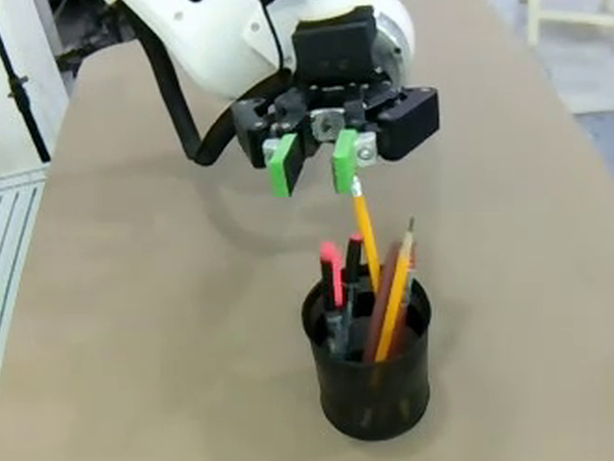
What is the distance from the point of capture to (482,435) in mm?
454

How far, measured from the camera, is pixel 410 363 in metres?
0.414

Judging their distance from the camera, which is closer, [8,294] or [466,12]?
[8,294]

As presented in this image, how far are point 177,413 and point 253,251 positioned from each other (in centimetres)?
17.5

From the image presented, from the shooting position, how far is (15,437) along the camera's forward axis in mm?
504

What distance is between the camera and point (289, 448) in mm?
469

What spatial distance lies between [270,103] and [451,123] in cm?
31.7

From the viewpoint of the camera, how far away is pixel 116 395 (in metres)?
0.523

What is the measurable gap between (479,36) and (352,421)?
599 millimetres

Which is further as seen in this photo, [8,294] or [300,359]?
[8,294]

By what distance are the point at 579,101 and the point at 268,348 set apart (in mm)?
2152

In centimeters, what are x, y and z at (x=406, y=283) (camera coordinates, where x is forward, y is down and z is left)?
(42.9, 3.3, -6.3)

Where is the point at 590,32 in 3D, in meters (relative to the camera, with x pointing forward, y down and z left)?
(2.696, -0.892, -1.212)

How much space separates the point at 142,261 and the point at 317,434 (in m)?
0.256

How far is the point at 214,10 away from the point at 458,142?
309 millimetres

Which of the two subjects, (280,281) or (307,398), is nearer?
(307,398)

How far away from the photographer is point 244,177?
702mm

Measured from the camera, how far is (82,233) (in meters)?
0.675

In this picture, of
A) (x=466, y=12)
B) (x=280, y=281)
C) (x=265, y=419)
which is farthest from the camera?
(x=466, y=12)

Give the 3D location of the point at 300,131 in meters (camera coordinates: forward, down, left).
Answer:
(0.446, -0.066, 0.005)

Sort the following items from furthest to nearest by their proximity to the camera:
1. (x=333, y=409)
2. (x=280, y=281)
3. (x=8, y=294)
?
(x=8, y=294) → (x=280, y=281) → (x=333, y=409)

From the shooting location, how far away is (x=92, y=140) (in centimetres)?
79.7

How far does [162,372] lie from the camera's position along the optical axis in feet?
1.749
